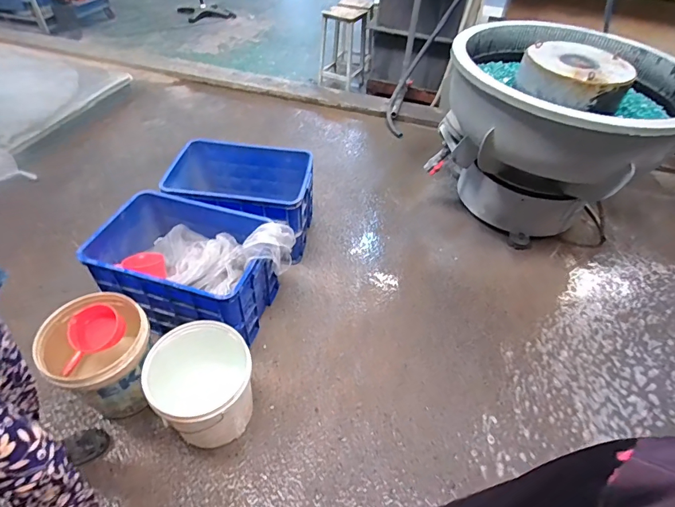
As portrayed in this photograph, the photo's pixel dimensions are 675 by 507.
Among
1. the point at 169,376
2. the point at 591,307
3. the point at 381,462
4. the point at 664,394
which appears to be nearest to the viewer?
the point at 169,376

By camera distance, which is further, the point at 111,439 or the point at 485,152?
the point at 485,152

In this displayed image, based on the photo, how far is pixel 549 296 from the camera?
188.1 centimetres

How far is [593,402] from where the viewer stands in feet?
5.072

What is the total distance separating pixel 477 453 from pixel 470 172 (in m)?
1.280

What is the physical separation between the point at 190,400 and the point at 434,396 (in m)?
0.877

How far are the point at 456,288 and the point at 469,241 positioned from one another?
302mm

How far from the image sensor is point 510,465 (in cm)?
137.0

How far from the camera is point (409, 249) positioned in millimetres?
2019

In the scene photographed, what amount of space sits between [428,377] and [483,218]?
99.8cm

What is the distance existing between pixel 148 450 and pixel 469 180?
6.012 feet

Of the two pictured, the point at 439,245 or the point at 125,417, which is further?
the point at 439,245

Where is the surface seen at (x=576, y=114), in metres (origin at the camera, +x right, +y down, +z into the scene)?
(0.857, -0.499, 1.442)

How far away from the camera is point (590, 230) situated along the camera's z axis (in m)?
2.193

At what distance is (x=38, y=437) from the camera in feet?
2.773

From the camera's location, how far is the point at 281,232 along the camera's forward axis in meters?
1.541

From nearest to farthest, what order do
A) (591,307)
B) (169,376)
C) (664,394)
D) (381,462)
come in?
(169,376)
(381,462)
(664,394)
(591,307)

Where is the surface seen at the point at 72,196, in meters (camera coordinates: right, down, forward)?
(-1.367, -0.294, 2.072)

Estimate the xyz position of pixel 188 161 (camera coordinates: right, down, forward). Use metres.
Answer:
(-0.724, -0.448, 1.955)

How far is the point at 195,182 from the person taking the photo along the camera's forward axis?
199.9 cm

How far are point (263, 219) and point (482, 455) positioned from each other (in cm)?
117.0

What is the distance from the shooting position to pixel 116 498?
122.8cm

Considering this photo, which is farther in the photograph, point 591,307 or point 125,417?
point 591,307
